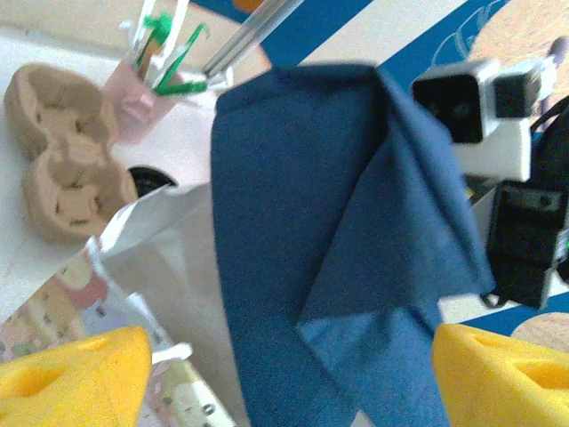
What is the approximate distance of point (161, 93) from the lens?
471mm

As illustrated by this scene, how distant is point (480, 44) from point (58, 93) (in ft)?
2.194

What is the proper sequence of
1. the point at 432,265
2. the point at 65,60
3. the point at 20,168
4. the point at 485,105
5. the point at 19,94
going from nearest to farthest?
the point at 432,265 → the point at 485,105 → the point at 19,94 → the point at 20,168 → the point at 65,60

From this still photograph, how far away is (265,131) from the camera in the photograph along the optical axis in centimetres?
17.1

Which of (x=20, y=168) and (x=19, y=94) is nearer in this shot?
(x=19, y=94)

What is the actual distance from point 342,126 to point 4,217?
0.397 metres

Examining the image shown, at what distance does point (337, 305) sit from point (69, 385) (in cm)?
9.3

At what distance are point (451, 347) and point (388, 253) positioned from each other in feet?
0.151

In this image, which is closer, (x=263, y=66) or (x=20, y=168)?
(x=20, y=168)

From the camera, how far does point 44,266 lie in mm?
379

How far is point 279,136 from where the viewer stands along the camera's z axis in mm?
167

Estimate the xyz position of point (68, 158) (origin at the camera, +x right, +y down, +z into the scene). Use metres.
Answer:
(-0.237, -0.059, 0.379)

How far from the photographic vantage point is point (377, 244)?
129 mm

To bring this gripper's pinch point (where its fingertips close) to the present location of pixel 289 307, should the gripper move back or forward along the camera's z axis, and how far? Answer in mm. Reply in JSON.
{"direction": "forward", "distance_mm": 66}

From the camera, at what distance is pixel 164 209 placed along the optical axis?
0.769 feet

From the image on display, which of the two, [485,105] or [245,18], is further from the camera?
[245,18]

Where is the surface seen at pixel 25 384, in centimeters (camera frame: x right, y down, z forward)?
(-5.3, 3.5, 7.1)

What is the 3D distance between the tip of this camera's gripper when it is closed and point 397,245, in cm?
5.5

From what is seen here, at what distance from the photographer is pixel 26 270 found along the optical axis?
0.365 meters

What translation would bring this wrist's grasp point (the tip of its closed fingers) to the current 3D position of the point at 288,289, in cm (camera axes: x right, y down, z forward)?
(0.0, 0.0, 6.5)

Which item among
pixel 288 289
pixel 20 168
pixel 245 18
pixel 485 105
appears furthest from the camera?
pixel 245 18

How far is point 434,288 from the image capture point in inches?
4.55

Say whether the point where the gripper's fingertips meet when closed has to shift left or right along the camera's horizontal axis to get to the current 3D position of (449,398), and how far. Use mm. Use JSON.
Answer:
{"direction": "right", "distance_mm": 39}

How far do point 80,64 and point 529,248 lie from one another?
0.633 metres

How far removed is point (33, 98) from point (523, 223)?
46.3cm

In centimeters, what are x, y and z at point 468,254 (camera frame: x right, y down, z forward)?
(6.1, 1.4, 11.6)

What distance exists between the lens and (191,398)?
168mm
